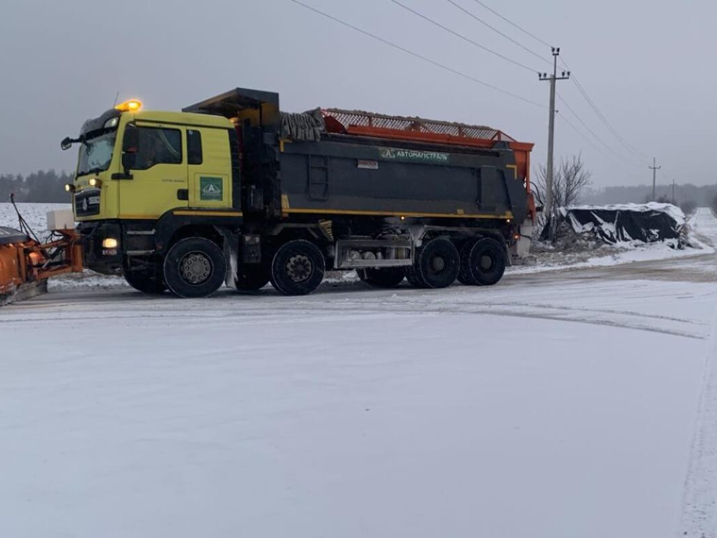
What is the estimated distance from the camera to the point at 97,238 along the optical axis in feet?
37.8

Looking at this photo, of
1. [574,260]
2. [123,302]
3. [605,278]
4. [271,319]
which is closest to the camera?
[271,319]

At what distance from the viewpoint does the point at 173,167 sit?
38.8ft

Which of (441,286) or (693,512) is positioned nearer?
(693,512)

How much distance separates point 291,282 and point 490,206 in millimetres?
4919

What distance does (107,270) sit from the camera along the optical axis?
11.8 m

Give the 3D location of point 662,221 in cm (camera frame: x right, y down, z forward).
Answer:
(1379, -216, 3219)

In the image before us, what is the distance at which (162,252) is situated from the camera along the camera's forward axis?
11843mm

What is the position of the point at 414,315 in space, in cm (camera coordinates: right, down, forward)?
(78, 63, 1000)

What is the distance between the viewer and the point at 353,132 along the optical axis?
13.7 m

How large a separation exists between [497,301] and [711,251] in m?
22.4

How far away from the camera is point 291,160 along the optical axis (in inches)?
508

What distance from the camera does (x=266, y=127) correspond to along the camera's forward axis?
1284cm

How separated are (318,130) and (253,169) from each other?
1.33 m

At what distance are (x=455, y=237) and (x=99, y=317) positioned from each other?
799 cm

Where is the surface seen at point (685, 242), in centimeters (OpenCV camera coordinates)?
(1477, -120, 3198)

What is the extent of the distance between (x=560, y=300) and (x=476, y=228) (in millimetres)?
4169

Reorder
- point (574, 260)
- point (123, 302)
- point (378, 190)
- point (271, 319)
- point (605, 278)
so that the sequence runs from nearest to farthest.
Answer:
point (271, 319)
point (123, 302)
point (378, 190)
point (605, 278)
point (574, 260)

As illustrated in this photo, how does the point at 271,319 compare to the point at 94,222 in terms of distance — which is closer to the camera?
the point at 271,319

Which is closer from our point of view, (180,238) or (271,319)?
(271,319)

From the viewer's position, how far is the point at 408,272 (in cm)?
1512

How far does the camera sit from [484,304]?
11306 millimetres

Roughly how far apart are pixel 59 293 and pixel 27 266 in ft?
6.52
